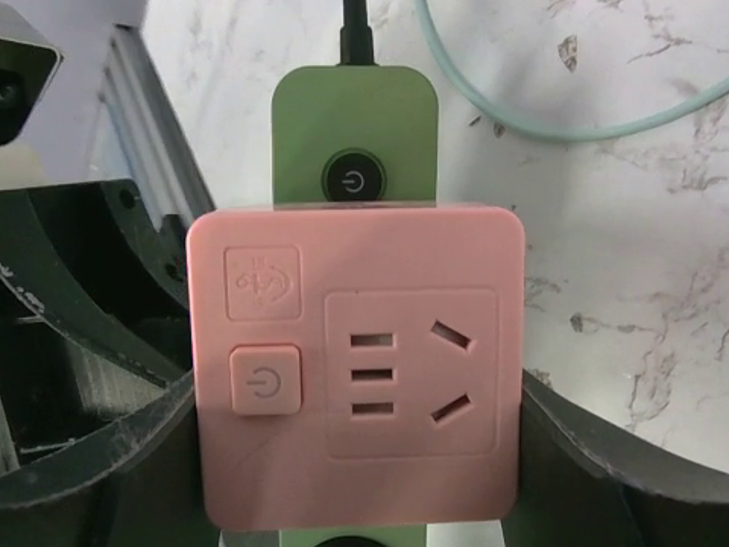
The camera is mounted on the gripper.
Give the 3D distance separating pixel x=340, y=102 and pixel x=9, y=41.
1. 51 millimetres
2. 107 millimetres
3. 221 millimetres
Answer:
2.
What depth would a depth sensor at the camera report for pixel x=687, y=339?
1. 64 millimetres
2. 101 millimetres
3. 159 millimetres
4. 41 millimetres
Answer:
3.
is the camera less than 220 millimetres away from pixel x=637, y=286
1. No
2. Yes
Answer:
2.
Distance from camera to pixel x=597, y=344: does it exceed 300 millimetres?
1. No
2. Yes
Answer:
1.
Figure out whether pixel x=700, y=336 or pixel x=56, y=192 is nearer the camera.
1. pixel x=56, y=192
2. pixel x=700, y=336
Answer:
2.
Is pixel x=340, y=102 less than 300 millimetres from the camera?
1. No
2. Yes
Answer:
2.
